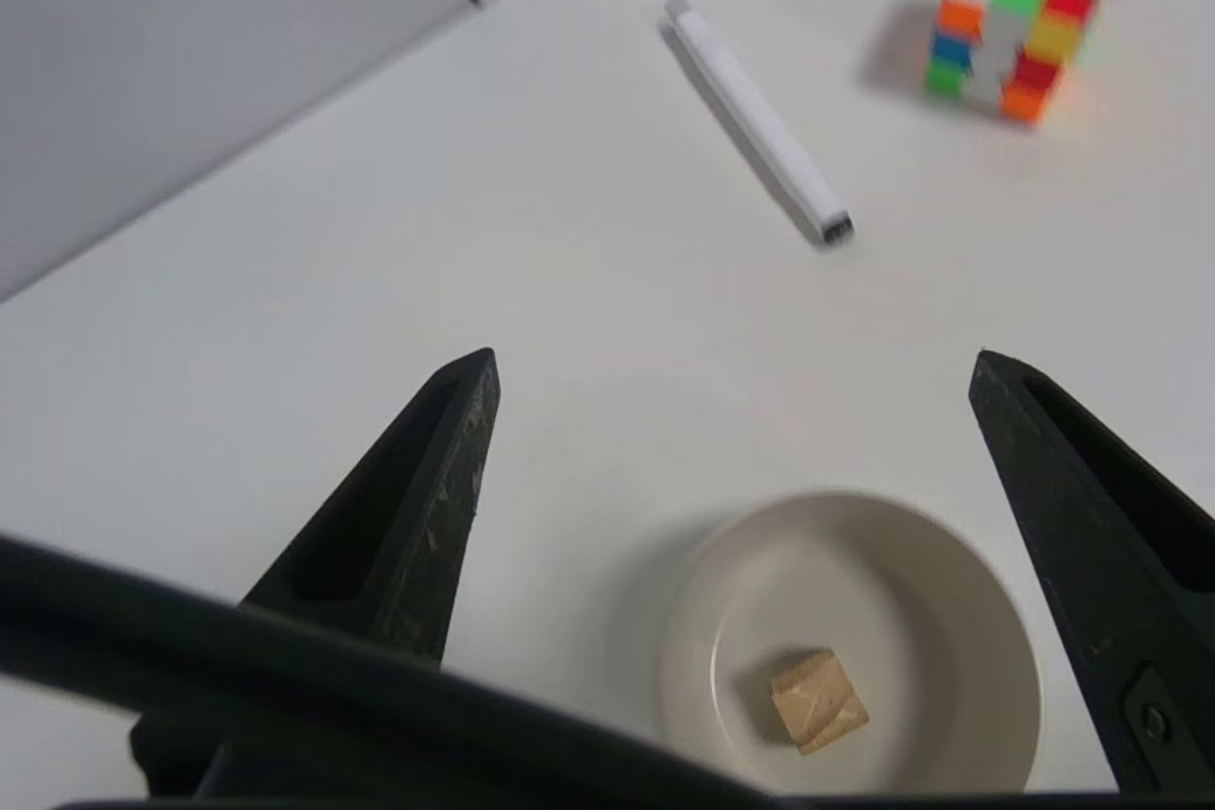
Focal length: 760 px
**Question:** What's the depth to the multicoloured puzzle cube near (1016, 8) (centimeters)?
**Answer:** around 28.9 cm

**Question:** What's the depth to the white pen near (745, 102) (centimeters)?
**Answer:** around 35.2 cm

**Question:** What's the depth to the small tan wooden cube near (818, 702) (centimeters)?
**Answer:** around 24.1 cm

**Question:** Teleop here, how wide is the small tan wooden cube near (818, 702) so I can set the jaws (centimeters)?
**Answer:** around 2.4 cm

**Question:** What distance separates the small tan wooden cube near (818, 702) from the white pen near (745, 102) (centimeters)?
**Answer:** around 25.8 cm

